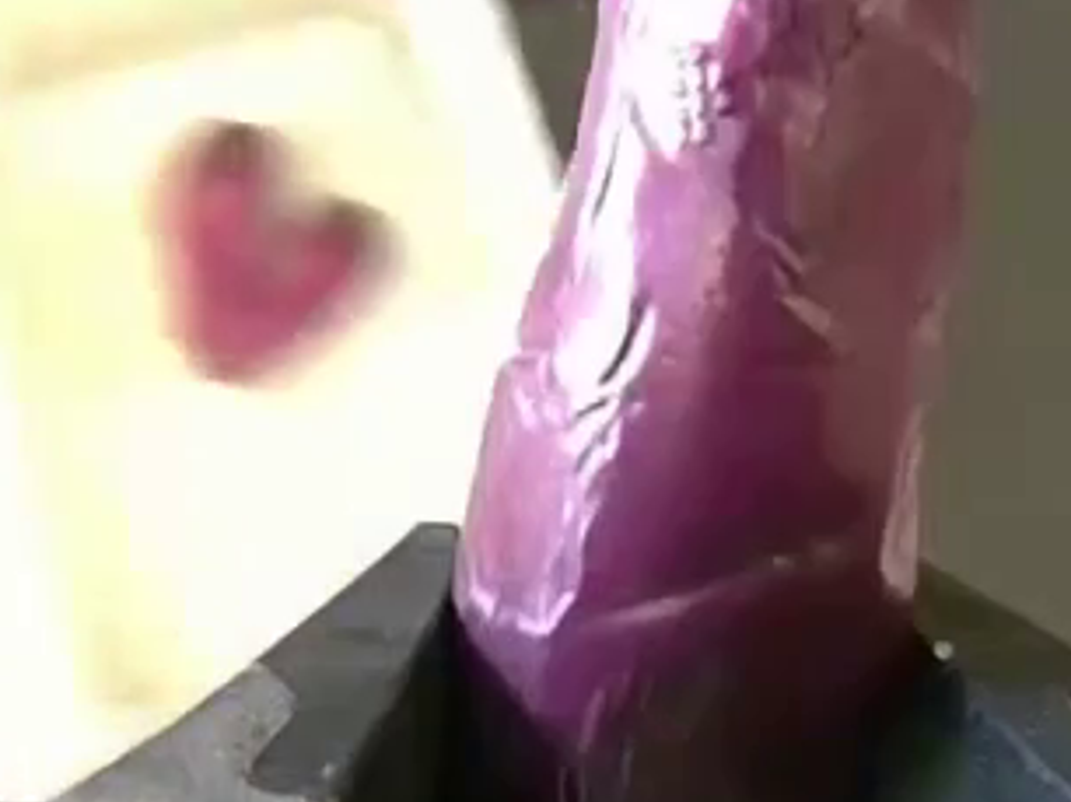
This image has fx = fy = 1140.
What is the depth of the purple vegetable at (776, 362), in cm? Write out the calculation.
Actual size ≈ 2.7 cm
Edge pixels: (519, 333), (925, 380)
Size in pixels = sqrt((925 - 519)^2 + (380 - 333)^2) = 409 px
Distance = focal length * actual size / size in pixels = 1140 * 2.7 / 409 = 7.5 cm
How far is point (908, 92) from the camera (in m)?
0.071
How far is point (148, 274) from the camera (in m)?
0.312
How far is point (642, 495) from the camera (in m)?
0.074
